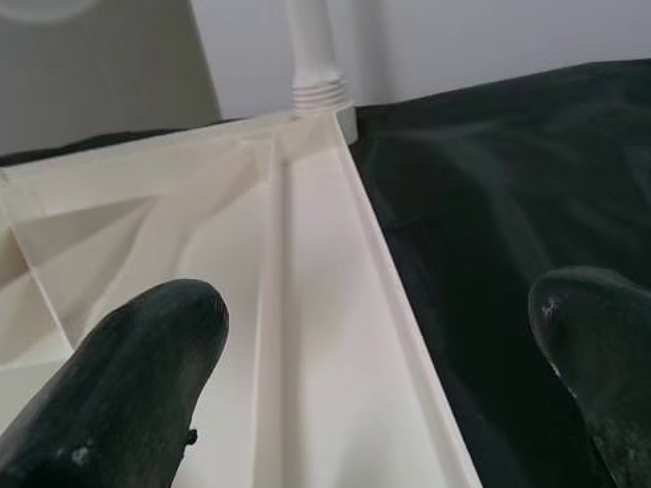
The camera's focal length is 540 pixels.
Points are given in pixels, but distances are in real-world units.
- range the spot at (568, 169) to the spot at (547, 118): 4.0 in
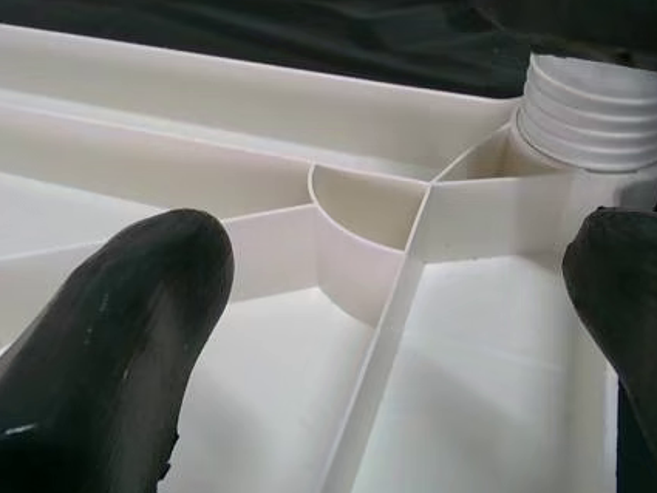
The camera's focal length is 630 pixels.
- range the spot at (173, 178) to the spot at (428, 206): 3.8 in
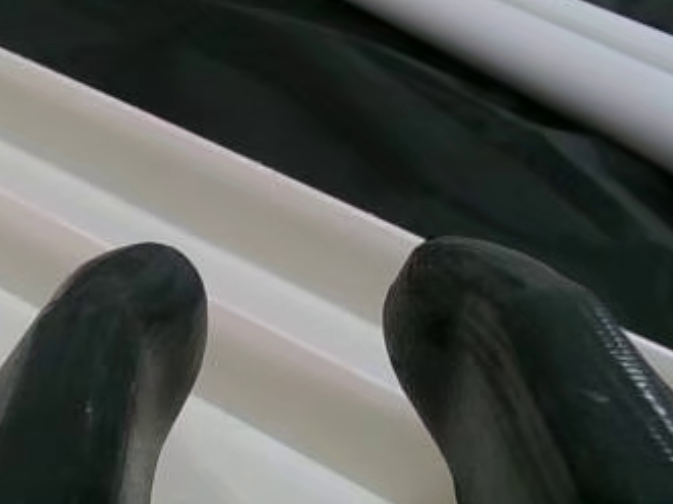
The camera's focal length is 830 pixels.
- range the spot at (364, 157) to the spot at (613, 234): 4.0 in
